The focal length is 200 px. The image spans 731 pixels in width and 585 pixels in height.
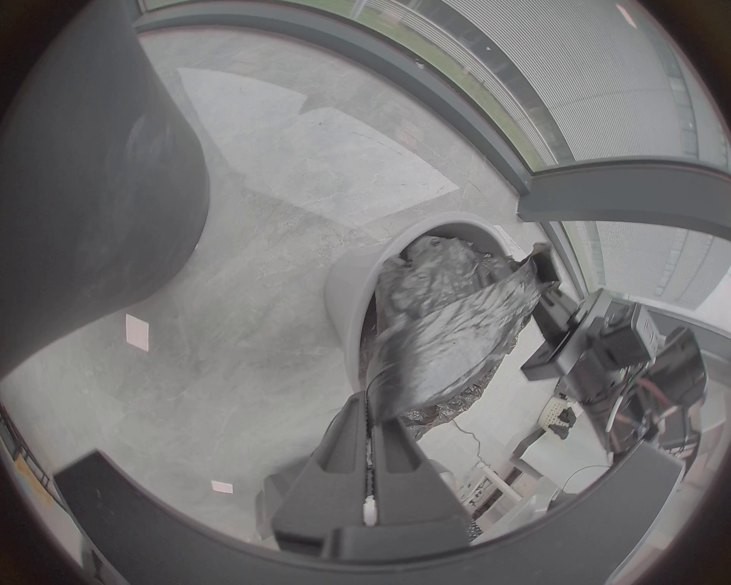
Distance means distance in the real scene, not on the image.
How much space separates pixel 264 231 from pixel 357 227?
0.165 metres

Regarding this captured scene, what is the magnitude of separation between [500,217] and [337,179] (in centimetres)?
49.1

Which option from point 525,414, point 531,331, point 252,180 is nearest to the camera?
point 252,180

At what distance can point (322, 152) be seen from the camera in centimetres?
30.4

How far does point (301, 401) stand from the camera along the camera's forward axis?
38.6cm

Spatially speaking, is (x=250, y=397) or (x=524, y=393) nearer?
(x=250, y=397)

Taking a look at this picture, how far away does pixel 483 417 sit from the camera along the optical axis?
742mm

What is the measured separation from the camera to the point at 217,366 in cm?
31.0

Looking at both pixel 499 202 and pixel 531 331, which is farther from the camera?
pixel 531 331

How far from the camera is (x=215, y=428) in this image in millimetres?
326

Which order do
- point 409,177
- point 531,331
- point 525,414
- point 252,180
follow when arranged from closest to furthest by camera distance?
point 252,180
point 409,177
point 531,331
point 525,414

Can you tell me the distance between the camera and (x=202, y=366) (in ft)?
0.980

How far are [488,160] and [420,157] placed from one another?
263mm

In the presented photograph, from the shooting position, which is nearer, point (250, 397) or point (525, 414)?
point (250, 397)

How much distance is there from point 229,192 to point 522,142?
74.2 centimetres

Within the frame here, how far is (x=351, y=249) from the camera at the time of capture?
14.25 inches

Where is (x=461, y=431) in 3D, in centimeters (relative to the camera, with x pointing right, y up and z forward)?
(41.6, -59.5, 69.5)

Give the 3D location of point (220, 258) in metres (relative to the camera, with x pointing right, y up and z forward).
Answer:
(-0.241, 0.058, 0.282)

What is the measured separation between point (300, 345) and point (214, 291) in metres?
0.184

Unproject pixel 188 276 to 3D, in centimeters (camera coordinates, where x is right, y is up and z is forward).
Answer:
(-29.9, 2.9, 26.6)

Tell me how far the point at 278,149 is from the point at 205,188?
137 millimetres

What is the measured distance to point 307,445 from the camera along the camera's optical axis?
0.414 meters

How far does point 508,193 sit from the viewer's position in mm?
501
